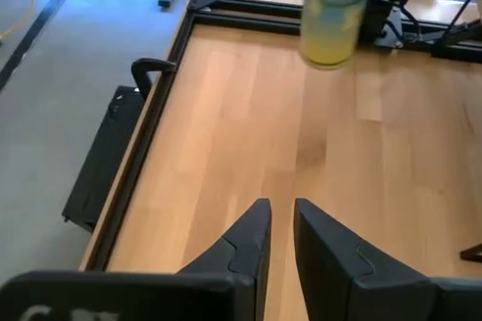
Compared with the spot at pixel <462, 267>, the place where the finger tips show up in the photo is higher.
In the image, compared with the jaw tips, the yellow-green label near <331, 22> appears higher.
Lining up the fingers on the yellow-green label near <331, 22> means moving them 77 mm to the right and 77 mm up.
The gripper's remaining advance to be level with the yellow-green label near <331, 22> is 284 mm.
